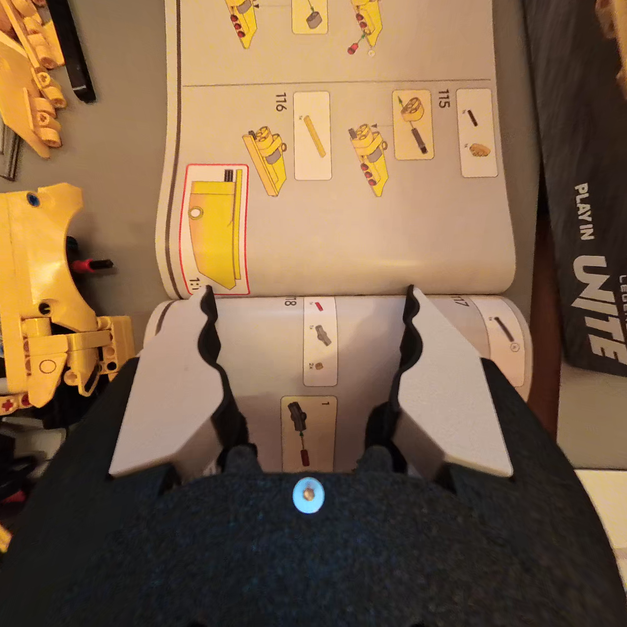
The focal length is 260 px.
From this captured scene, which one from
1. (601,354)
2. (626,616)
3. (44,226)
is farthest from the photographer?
(601,354)

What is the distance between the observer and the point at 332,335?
136mm

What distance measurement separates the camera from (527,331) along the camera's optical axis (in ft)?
0.450

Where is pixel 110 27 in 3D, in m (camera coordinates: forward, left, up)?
(0.159, 0.123, 0.172)

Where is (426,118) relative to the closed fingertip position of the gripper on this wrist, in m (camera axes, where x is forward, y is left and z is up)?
(0.001, -0.067, 0.098)

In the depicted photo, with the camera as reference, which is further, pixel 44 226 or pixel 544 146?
pixel 544 146

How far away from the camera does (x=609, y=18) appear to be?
118 millimetres

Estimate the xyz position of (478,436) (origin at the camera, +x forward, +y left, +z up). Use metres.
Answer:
(0.063, -0.040, -0.030)

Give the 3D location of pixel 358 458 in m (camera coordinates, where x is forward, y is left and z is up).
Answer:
(0.143, -0.025, -0.079)

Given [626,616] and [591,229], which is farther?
[591,229]

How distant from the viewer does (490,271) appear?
0.145 metres

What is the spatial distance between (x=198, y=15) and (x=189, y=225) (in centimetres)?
12.9

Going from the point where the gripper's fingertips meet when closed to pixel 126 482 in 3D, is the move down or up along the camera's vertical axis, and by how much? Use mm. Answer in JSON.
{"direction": "down", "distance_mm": 51}

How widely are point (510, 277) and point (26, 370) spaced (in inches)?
9.51

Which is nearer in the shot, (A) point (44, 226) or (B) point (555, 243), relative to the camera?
(A) point (44, 226)

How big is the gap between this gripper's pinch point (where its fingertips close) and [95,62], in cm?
18.9

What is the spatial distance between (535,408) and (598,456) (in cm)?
4.9

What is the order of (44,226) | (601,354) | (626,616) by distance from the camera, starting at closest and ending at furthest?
(626,616) < (44,226) < (601,354)

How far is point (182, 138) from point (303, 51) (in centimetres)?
8.9

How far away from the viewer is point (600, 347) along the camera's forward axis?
0.139 m

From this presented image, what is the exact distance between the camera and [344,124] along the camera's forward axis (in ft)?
0.500

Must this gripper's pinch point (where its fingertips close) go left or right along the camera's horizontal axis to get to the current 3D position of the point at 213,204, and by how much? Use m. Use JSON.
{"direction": "left", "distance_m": 0.055}

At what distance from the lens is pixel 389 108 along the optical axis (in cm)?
15.4

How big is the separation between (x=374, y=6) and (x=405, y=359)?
0.208 meters

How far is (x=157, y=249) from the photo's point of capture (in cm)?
14.4

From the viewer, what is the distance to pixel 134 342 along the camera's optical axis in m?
0.161

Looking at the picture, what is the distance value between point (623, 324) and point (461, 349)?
0.107m
